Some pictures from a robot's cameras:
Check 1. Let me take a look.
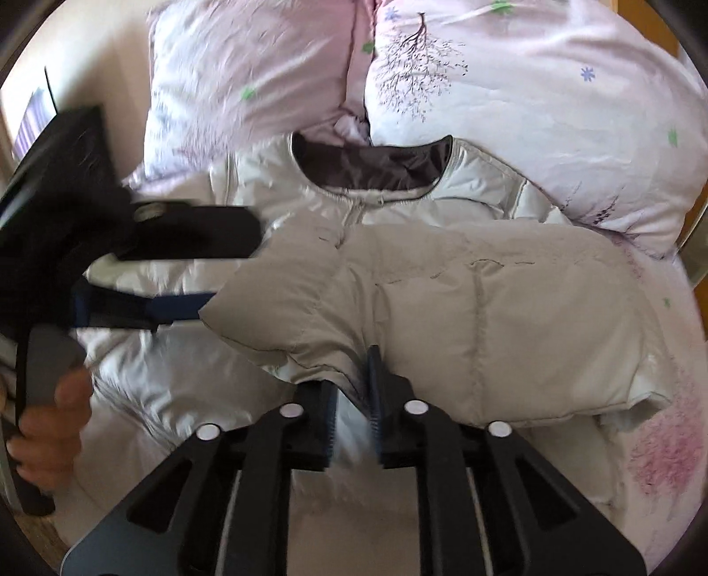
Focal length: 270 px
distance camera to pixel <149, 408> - 5.1 inches.
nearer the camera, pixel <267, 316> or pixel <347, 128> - Pixel <267, 316>.
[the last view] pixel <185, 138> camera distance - 12.6 inches.
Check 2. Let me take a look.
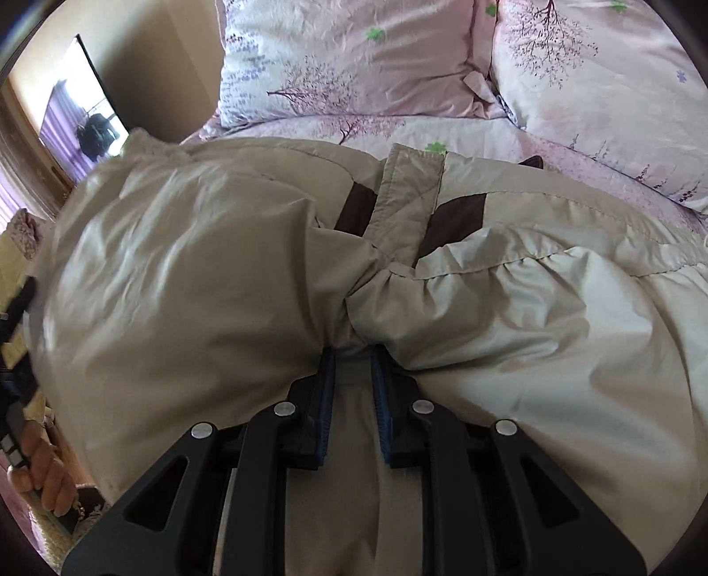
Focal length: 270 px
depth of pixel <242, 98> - 13.6 inches.
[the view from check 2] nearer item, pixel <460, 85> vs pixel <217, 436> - Pixel <217, 436>.
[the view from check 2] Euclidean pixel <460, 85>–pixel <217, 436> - 17.4 inches.
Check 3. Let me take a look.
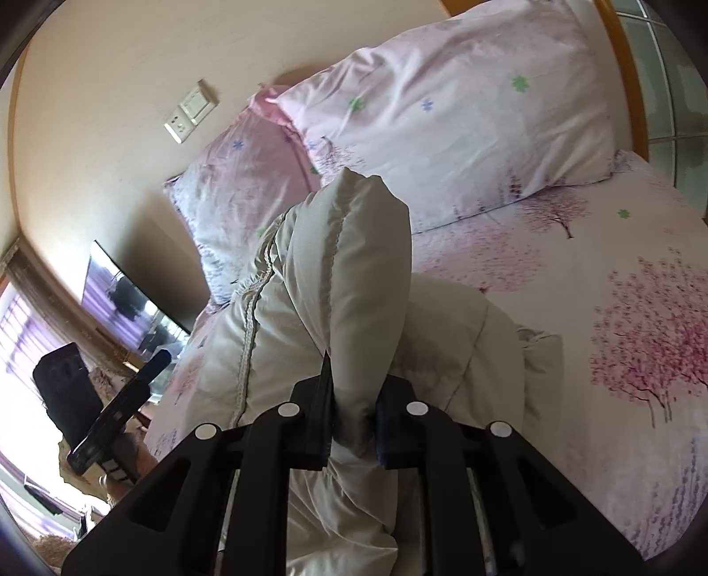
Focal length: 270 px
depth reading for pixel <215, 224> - 24.2 inches.
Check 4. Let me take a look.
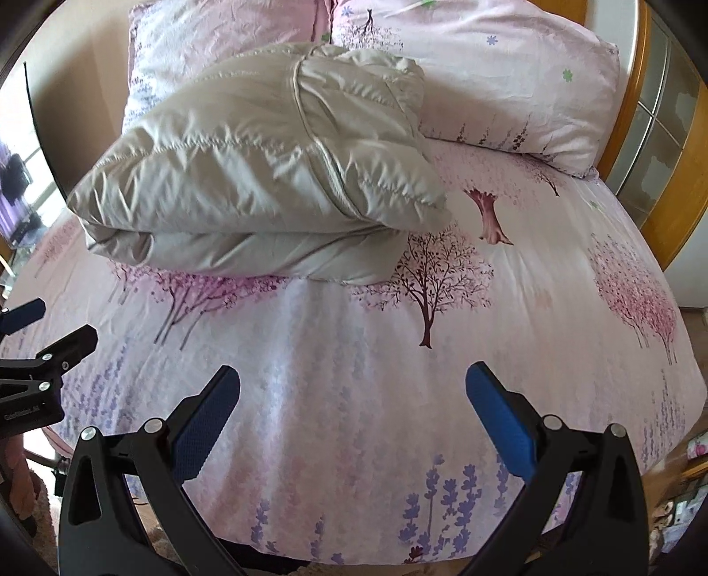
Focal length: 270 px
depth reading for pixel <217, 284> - 8.5 inches.
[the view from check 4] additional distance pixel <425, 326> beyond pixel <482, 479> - 2.6 inches.
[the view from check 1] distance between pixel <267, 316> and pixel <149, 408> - 4.6 inches.
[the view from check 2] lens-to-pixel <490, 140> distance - 10.1 inches.
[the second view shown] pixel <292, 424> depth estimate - 2.7 inches.
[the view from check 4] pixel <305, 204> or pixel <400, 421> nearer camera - Pixel <305, 204>.
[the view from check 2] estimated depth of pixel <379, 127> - 12.2 inches.
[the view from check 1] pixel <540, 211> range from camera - 9.3 inches.
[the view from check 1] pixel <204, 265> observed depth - 9.1 inches.
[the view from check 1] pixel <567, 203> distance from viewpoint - 8.8 inches.
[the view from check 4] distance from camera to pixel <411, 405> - 6.2 inches.
